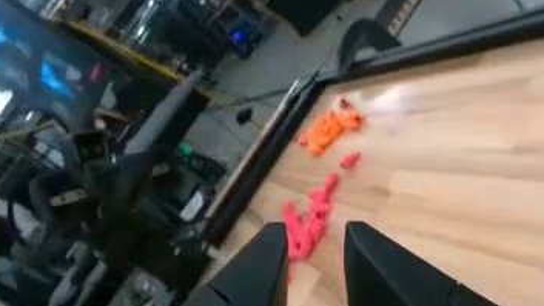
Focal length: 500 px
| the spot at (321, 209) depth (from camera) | 21 in |
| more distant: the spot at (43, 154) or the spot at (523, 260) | the spot at (43, 154) |
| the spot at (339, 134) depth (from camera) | 25 in |
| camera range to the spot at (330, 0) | 152 in |
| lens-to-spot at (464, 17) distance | 96 in |
